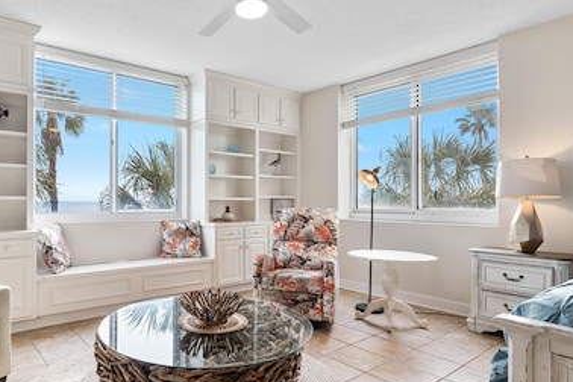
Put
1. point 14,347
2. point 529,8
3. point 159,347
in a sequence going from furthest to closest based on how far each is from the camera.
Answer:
point 529,8 → point 14,347 → point 159,347

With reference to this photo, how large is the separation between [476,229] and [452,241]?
25cm

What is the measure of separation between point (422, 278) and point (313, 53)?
253 cm

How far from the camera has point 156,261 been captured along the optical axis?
3.88m

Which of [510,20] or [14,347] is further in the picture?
[510,20]

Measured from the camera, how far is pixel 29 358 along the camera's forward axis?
7.86 ft

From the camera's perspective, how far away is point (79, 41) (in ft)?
10.9

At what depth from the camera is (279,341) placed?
1913mm

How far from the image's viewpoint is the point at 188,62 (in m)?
4.05

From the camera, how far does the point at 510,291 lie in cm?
337

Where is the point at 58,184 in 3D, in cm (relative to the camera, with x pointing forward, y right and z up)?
(347, -223, 7)

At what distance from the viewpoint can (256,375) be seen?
1722 mm

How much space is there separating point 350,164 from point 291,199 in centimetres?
88

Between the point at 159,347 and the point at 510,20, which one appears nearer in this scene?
the point at 159,347

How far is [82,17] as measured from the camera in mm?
2890

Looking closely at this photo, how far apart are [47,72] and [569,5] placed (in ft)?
14.1

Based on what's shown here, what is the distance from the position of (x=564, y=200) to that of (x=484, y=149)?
33.3 inches

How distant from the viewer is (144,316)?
2120 mm

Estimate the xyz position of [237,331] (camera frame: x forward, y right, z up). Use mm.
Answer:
(1997, -271, -730)

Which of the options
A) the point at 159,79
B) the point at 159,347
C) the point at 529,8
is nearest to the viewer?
the point at 159,347

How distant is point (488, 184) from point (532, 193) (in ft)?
2.88

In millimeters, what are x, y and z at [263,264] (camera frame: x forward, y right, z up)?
(3513, -243, -664)
